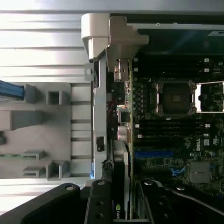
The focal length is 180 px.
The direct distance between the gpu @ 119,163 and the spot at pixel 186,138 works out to 0.304 m.
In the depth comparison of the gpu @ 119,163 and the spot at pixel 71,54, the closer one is the gpu @ 119,163.
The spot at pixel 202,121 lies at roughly 0.389 m from the camera.
